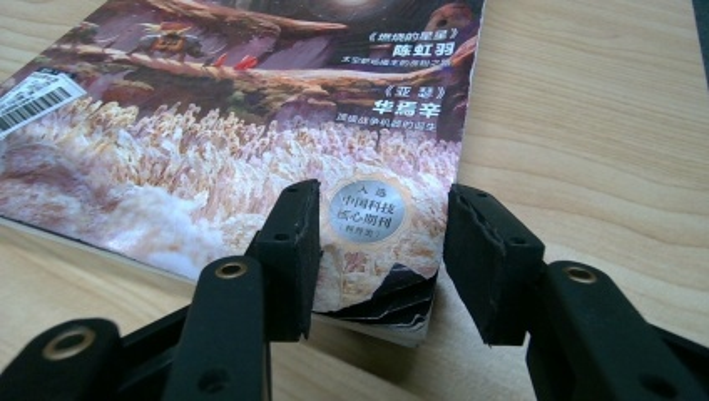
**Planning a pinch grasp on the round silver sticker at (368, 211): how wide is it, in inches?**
Something like 0.9 in.

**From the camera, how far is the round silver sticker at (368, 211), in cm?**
The camera is 10.2 cm from the round silver sticker at (368, 211).

